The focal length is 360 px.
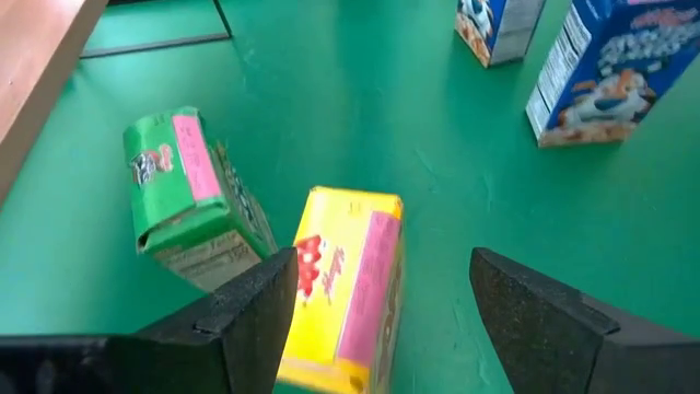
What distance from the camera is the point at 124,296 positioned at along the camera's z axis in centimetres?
26.5

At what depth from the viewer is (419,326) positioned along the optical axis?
232 mm

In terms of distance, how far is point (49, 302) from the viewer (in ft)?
0.878

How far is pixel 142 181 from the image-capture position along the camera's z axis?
6.12 inches

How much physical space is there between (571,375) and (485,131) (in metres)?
0.271

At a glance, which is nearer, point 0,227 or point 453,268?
point 453,268

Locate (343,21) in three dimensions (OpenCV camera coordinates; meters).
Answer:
(-0.011, -0.208, 0.410)

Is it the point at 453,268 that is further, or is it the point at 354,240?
the point at 453,268

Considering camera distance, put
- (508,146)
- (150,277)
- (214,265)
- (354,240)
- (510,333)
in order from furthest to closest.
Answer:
(508,146), (150,277), (214,265), (354,240), (510,333)

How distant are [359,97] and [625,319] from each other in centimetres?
30.9

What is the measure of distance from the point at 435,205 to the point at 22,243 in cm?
34.8

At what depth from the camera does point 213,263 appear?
175 millimetres

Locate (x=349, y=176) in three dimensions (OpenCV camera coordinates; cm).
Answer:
(-0.3, -2.0, 29.9)

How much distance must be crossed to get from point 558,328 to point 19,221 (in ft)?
1.357

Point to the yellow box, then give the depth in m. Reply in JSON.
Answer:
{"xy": [341, 287], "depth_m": 0.121}

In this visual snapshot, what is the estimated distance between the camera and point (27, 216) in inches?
12.28

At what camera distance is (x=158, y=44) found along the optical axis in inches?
16.44

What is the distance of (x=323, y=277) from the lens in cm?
12.3
